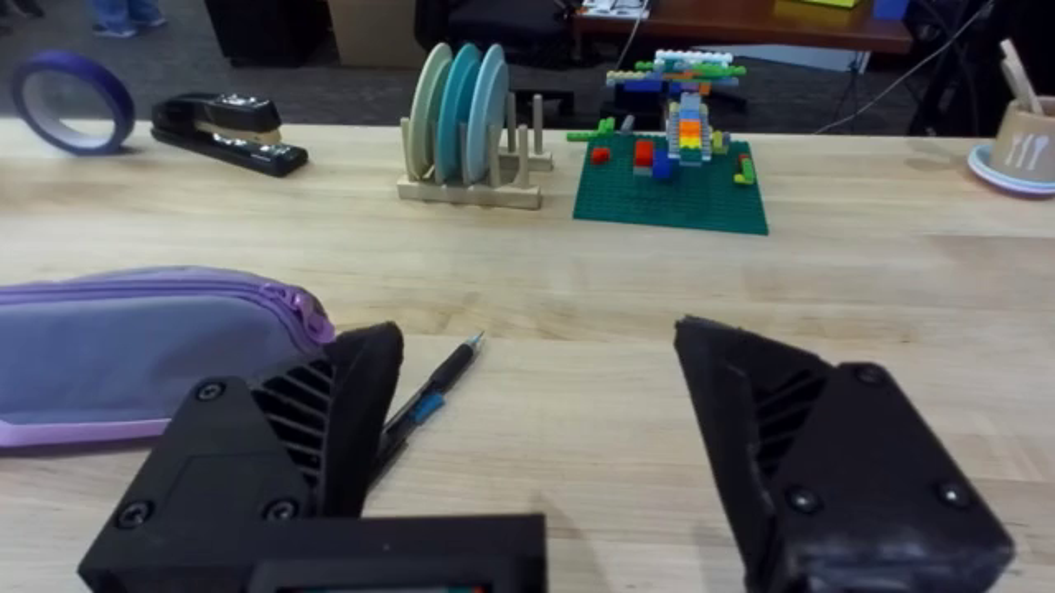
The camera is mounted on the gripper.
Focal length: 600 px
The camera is 28.6 cm above the table.
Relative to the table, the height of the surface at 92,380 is 5.4 cm.
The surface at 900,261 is 0.0 cm above the table.
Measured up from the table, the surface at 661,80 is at 8.7 cm.
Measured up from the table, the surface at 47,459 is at 0.0 cm.
